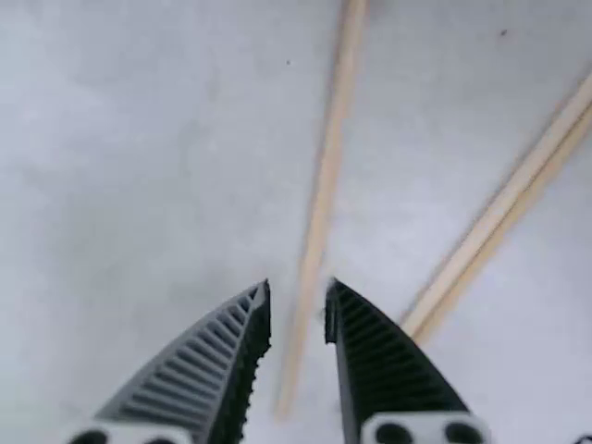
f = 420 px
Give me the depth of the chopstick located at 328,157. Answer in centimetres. 15.0 cm
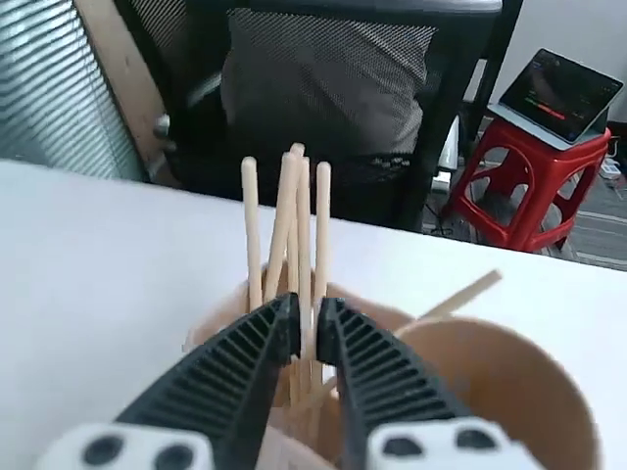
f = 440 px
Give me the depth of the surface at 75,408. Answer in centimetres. 30.6 cm
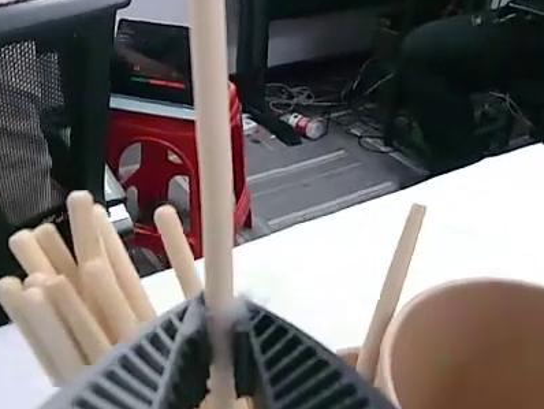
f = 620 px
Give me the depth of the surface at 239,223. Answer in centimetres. 157.6 cm
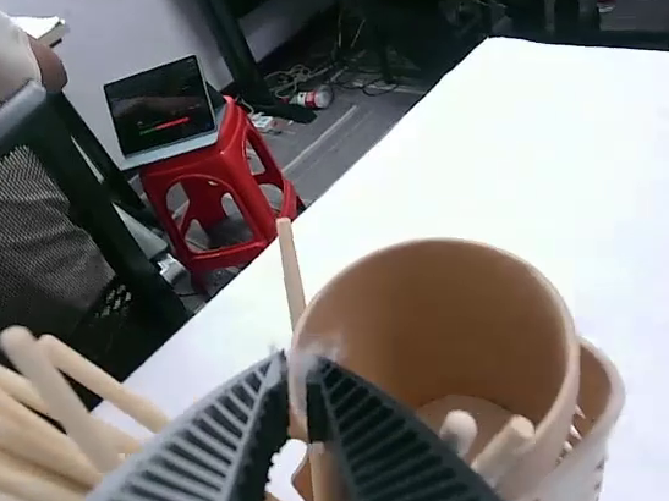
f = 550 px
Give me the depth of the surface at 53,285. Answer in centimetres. 60.2 cm
